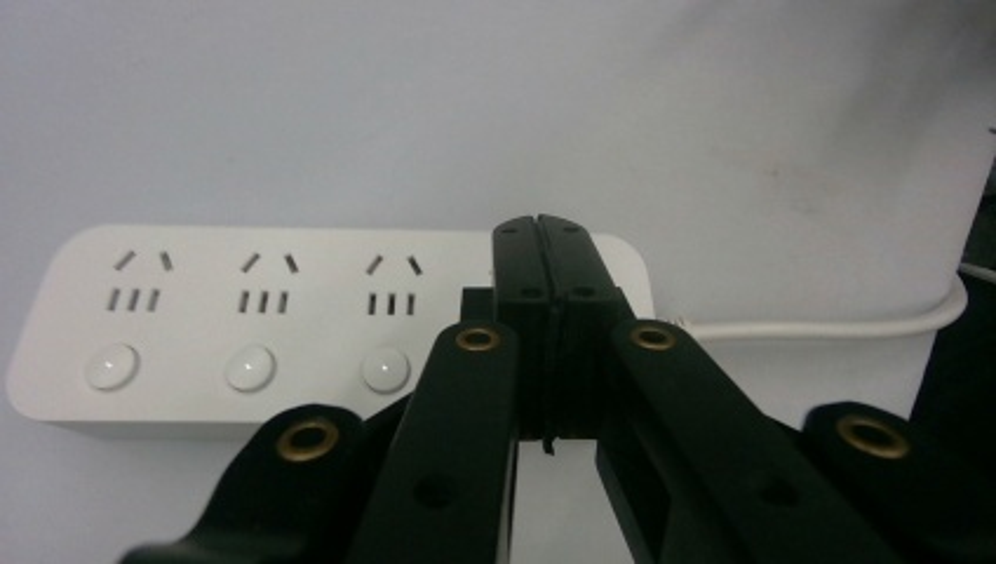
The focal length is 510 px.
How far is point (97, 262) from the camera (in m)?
0.171
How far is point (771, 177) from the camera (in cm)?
23.5
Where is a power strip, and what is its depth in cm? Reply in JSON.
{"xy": [203, 327], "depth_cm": 16.4}
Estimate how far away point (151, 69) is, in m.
0.247
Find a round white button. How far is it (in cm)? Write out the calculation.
Location: (386, 363)
Opposite edges: (362, 371), (407, 371)
Apparent span = 407 − 362 = 45 px
Actual span ≈ 1.4 cm
Distance from the camera = focal length × actual span ÷ apparent span = 510 × 1.4 ÷ 45 = 15.9 cm
